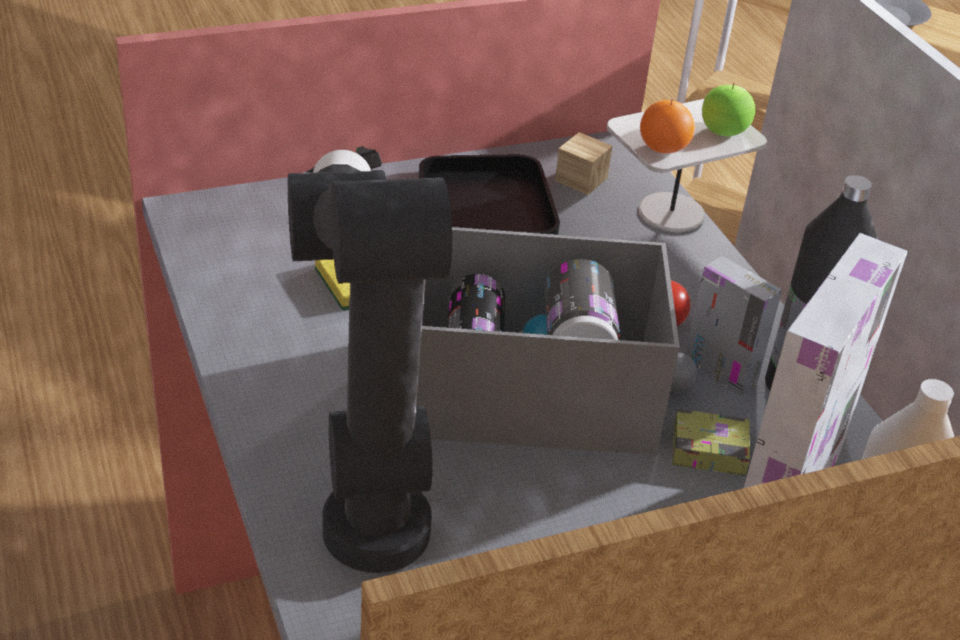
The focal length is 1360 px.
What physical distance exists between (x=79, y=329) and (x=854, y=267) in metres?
2.11

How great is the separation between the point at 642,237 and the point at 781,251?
18.81 inches

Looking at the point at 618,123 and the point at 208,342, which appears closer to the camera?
the point at 208,342

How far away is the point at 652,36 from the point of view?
212.5 cm

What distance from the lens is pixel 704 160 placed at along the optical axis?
74.63 inches

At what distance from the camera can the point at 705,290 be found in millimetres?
1695

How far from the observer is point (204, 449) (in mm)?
2325

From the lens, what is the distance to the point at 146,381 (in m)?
2.97

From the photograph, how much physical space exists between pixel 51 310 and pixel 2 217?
16.02 inches

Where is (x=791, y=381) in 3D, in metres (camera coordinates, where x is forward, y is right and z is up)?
(1.367, 0.312, -0.062)

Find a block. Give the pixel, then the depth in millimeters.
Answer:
(583, 163), 2036 millimeters

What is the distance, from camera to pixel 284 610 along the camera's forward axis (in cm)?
141.9

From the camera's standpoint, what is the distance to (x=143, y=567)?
101.24 inches

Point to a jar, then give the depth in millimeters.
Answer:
[581, 301], 1587 millimeters

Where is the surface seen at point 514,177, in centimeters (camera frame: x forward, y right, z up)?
(208.0, 5.3, 21.7)

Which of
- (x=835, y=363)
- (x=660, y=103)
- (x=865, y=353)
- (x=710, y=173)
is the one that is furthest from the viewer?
(x=710, y=173)

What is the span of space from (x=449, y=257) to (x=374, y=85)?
857 millimetres

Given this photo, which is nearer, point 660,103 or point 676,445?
point 676,445

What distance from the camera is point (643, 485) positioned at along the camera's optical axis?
1.60 meters
